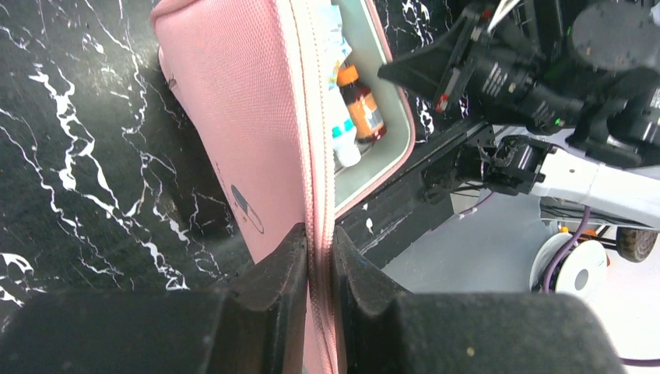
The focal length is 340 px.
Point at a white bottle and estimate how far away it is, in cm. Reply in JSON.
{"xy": [349, 160], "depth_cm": 45.5}
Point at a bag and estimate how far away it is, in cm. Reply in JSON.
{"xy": [241, 51], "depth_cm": 12.7}
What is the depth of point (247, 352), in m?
0.043
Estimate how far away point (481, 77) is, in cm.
33.7
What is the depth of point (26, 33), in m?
0.294
